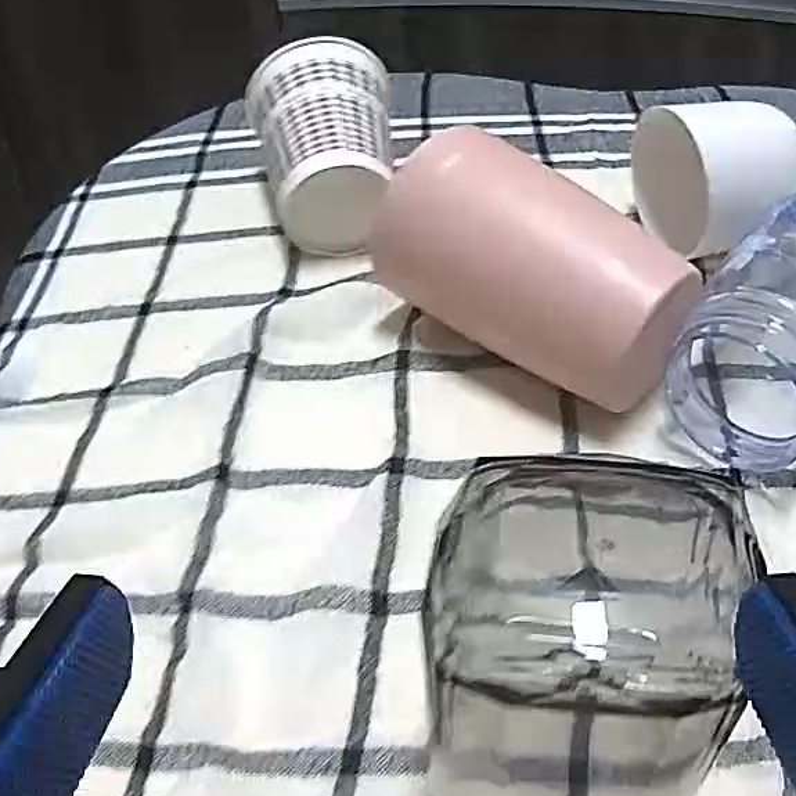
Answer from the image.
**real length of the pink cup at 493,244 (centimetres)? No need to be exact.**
11 cm

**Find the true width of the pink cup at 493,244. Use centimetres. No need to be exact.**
7 cm

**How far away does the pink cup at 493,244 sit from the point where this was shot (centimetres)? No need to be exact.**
29 cm

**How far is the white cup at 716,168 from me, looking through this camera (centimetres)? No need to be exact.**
33 cm

